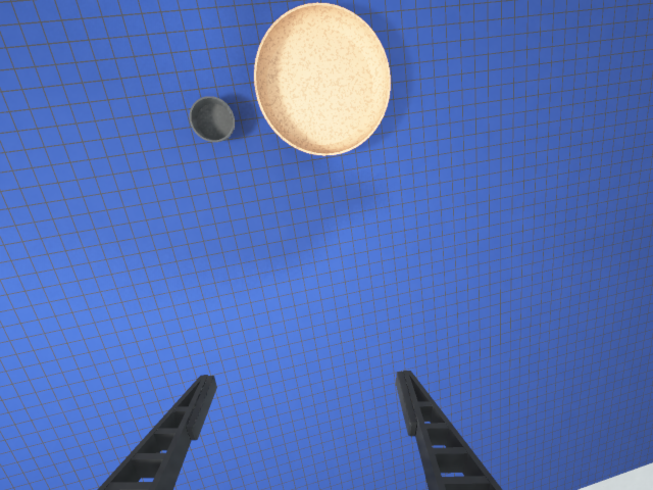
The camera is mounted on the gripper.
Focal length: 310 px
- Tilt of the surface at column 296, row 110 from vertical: 90°
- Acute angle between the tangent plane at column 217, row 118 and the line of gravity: 90°
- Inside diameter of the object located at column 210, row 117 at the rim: 0.03 m
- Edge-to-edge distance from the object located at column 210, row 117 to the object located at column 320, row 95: 0.02 m
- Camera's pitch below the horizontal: 72°
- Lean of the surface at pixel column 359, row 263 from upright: 90°
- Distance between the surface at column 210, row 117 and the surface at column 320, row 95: 0.09 m
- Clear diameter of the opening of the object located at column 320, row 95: 0.11 m
